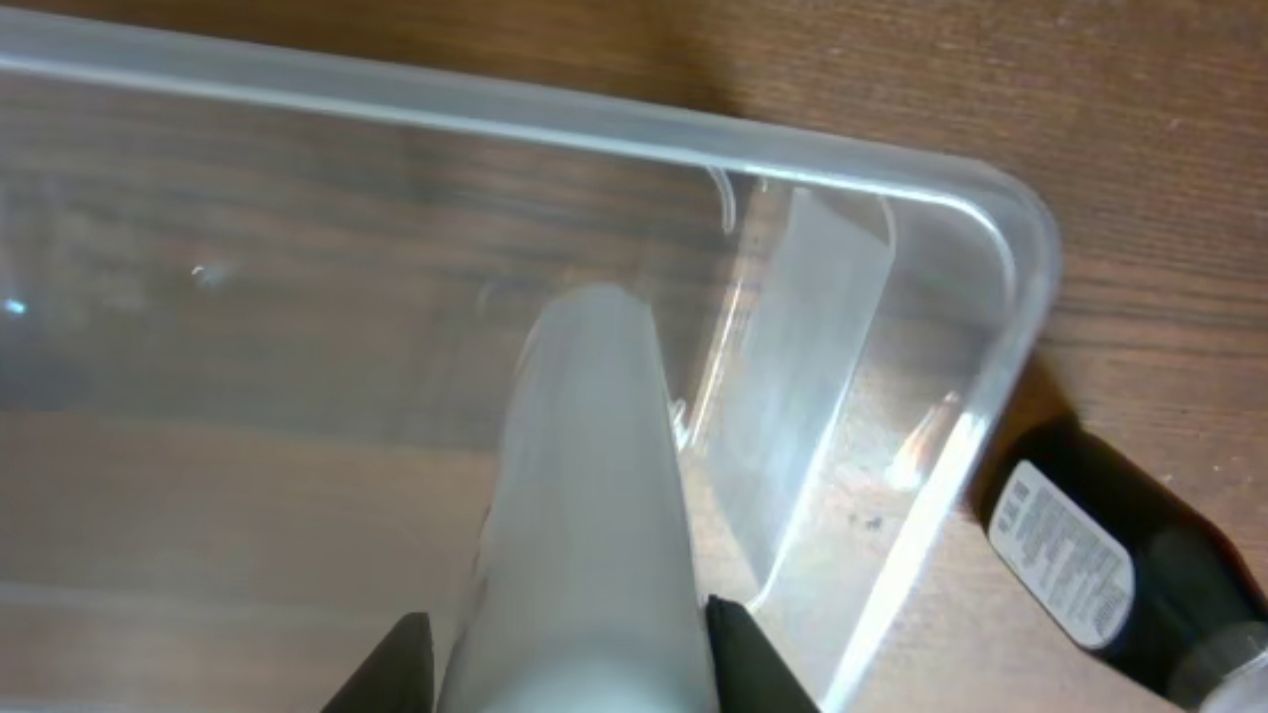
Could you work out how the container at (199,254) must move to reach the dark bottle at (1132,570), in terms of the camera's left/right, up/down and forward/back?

0.255m right, 0.086m down, 0.006m back

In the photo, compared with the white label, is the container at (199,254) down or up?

up

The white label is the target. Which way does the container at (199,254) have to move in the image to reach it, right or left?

right

